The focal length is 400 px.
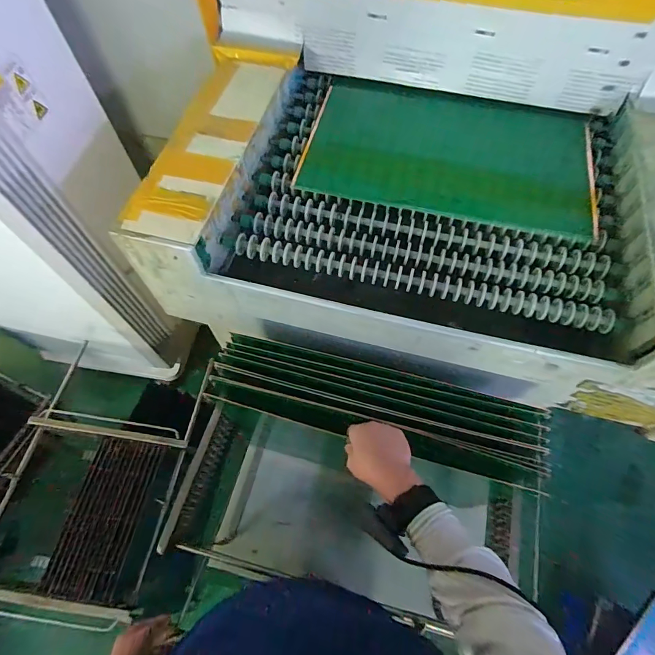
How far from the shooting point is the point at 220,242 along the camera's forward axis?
29.34 inches

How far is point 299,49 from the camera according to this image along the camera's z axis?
898mm

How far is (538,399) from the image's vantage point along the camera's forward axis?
76.1cm

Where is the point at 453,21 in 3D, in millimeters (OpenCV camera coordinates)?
(251, -609, 797)

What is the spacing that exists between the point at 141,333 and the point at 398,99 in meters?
1.04

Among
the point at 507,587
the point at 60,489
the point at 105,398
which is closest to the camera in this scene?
the point at 507,587

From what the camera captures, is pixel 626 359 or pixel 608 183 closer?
pixel 626 359

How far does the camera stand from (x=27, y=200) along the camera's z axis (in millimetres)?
829

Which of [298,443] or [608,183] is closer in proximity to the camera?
[608,183]

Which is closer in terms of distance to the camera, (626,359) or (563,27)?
(626,359)

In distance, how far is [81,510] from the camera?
0.93 metres

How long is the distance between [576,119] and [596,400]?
0.63 m

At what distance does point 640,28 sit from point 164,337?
1.46 metres

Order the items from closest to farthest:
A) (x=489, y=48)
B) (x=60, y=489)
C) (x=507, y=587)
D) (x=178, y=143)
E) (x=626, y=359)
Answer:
(x=507, y=587) < (x=626, y=359) < (x=178, y=143) < (x=489, y=48) < (x=60, y=489)

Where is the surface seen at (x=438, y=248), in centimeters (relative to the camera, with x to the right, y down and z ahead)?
(20.0, -14.4, 72.3)

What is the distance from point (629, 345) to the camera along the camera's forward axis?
651mm

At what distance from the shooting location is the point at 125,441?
988mm

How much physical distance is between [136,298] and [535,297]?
1101mm

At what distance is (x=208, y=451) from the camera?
80.0cm

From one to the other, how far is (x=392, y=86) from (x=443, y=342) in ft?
2.12

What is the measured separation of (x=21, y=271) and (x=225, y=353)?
0.98m

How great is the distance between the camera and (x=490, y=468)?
80.0 cm

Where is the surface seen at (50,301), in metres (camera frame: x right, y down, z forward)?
(-0.915, -0.086, 1.320)
